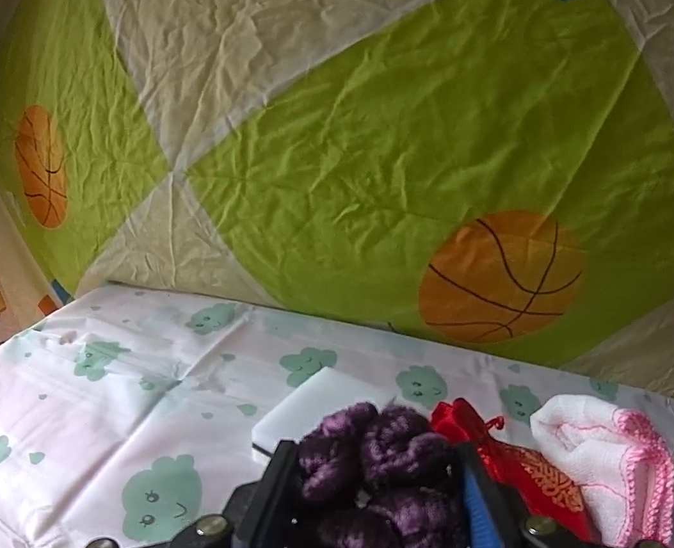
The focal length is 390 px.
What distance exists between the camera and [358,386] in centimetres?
25.2

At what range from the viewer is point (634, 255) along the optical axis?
11.44 inches

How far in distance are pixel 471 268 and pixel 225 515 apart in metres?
0.294

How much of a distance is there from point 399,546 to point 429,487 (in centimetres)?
2.0

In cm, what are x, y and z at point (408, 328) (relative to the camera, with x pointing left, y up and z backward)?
(-7.0, -5.3, -37.8)

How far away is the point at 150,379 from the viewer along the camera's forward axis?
26.9 cm

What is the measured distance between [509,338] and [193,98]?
0.385 metres

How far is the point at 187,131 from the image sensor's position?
0.336 meters

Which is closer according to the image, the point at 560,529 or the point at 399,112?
the point at 560,529

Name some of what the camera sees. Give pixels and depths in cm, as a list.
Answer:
- patterned sheet [385,107]: 29.7 cm
- red embroidered pouch [519,472]: 16.8 cm
- white sponge block [308,401]: 23.2 cm

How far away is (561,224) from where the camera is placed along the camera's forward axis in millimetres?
296

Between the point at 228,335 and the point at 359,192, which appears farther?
the point at 228,335

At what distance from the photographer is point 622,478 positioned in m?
0.132

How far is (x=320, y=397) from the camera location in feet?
0.776

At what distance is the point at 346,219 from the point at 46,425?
287mm

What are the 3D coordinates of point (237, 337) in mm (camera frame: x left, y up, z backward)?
(93, -57, -352)

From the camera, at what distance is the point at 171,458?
0.199 meters

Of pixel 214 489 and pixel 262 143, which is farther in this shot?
pixel 262 143
